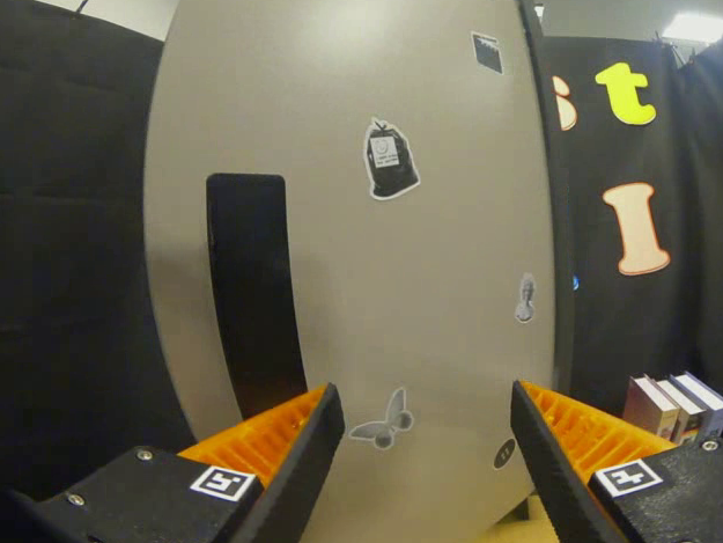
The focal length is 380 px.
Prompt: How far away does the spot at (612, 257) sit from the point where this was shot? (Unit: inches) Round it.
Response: 34 in.

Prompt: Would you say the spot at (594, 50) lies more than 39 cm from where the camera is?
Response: Yes.

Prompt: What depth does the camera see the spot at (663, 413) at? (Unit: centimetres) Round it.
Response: 36 cm.

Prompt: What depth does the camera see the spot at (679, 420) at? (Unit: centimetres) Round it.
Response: 35 cm.

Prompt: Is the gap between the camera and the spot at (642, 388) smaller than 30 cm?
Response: No.

